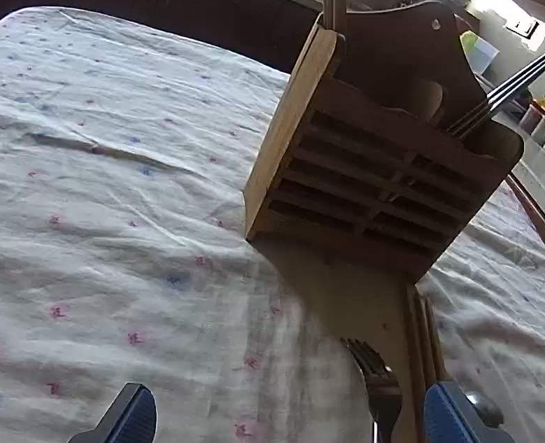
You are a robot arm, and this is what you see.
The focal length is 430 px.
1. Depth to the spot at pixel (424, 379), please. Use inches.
9.4 inches.
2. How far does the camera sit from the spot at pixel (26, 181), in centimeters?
23.1 centimeters.
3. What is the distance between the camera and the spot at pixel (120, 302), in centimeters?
19.8 centimeters.
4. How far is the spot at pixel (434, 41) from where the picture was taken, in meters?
0.261 meters.
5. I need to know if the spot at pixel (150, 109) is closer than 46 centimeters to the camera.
Yes.
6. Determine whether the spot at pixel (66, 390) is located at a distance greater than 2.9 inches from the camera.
Yes.
